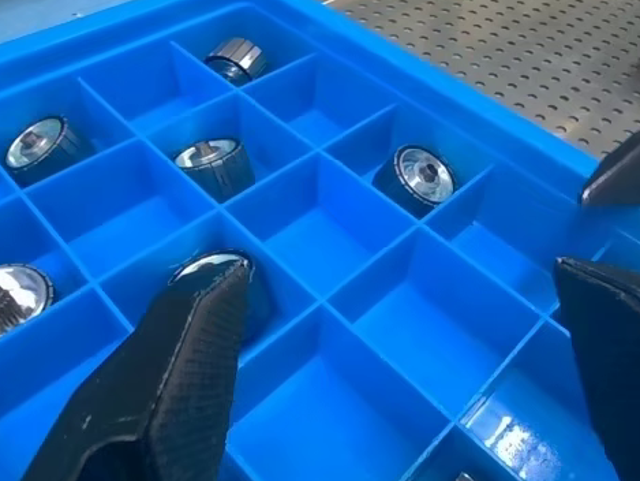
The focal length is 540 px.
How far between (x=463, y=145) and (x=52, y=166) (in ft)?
0.591

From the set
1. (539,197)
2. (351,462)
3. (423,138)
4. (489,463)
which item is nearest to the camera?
(489,463)

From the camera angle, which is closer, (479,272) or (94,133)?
(479,272)

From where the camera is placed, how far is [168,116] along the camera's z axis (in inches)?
11.01

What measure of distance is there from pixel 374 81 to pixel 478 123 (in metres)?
0.057

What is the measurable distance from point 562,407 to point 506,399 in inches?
0.77

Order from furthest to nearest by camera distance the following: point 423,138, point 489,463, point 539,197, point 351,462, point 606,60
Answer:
point 606,60 → point 423,138 → point 539,197 → point 351,462 → point 489,463

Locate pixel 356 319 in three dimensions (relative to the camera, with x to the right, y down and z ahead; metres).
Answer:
(0.015, 0.030, 0.208)

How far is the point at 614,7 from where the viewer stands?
1.355 feet

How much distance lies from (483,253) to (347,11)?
24.6 centimetres

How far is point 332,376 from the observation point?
0.195 meters

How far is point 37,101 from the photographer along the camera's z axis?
246mm

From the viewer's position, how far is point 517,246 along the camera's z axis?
234mm

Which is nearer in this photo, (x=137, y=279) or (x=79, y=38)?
(x=137, y=279)

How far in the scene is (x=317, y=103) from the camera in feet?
0.948

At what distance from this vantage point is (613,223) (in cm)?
19.8

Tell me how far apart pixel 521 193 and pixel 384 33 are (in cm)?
20.4

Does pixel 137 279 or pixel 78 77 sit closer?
pixel 137 279

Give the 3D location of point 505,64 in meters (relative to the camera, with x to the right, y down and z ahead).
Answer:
(0.126, -0.119, 0.353)

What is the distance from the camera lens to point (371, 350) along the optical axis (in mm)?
170

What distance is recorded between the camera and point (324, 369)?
196mm

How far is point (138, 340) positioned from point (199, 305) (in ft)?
0.037

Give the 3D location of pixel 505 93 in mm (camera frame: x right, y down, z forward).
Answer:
(118, -93, 332)
